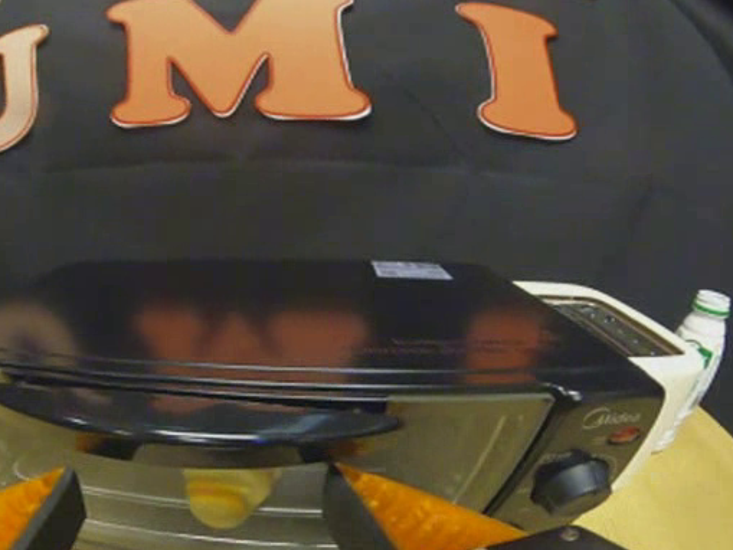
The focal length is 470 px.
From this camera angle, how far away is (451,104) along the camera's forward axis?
2.143 ft

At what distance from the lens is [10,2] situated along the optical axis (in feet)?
1.690

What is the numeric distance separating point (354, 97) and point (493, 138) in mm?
215

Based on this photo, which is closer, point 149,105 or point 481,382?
point 481,382

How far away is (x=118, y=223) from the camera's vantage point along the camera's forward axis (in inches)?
25.80

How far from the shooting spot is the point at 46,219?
2.095 feet

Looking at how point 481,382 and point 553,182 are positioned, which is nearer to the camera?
point 481,382

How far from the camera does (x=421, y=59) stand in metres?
0.632

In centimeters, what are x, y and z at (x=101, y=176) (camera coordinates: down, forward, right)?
(-18.7, 63.0, -39.4)

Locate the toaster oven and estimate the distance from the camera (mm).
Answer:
[262, 415], 133 mm

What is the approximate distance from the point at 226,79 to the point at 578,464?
66.4 cm

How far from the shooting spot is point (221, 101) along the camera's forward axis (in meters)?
0.619

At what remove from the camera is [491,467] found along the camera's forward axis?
0.165 m

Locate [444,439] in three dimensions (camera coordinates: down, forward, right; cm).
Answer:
(6.3, 15.5, 3.1)

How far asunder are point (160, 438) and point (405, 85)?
2.139ft

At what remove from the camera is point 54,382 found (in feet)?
0.426

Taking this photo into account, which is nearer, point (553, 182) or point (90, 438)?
point (90, 438)

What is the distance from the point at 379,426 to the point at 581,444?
0.088 metres
